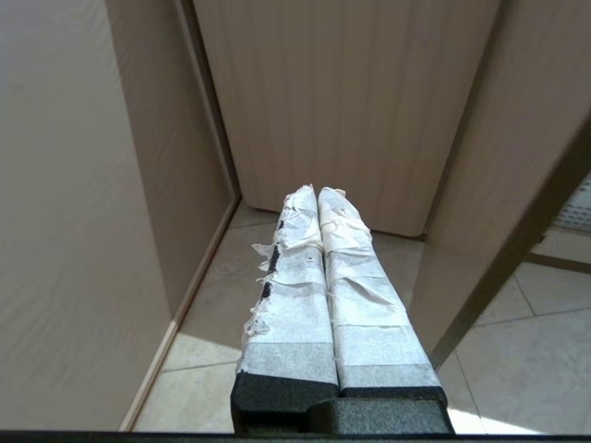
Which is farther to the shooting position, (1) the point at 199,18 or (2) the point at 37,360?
(1) the point at 199,18

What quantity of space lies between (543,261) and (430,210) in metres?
0.301

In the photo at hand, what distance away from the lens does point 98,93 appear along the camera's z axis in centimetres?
49.2

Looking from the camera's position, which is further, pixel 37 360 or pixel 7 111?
pixel 37 360

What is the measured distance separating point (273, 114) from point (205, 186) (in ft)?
0.766

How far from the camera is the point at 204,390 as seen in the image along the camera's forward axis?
2.505ft

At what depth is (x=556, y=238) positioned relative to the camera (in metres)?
0.815

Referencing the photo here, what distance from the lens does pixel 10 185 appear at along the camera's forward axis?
0.395m

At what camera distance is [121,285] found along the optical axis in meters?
0.622

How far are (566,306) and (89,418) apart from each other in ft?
3.006

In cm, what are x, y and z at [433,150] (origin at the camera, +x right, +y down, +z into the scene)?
(23.3, -12.1, 68.7)

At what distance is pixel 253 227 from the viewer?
1.001m

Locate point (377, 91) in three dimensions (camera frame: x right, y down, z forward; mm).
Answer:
(126, -201, 622)

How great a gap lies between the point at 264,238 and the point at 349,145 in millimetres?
357

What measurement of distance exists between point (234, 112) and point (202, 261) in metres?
0.349

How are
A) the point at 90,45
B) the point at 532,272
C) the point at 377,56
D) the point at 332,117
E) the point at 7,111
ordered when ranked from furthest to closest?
the point at 532,272 → the point at 332,117 → the point at 377,56 → the point at 90,45 → the point at 7,111

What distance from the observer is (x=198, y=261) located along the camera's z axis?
0.886 meters

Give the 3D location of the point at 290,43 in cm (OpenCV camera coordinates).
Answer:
(-0.7, -26.2, 59.1)

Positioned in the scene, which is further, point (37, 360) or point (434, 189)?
point (434, 189)

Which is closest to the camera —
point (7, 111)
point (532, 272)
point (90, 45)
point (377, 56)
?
point (7, 111)

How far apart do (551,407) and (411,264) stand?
0.364 meters

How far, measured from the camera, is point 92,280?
0.549 meters

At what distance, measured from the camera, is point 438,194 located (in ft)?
2.532
